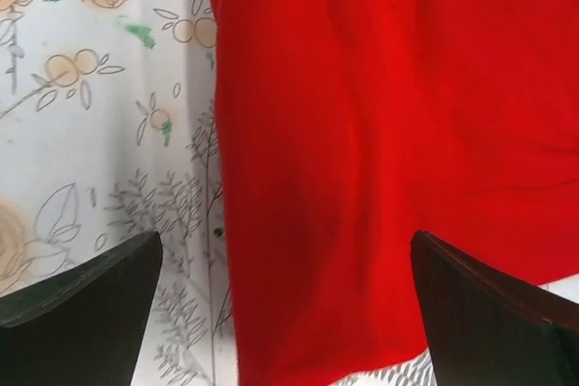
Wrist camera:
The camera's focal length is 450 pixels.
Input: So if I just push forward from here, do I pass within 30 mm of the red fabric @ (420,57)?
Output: Nope
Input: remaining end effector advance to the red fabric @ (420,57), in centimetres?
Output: 10.9 cm
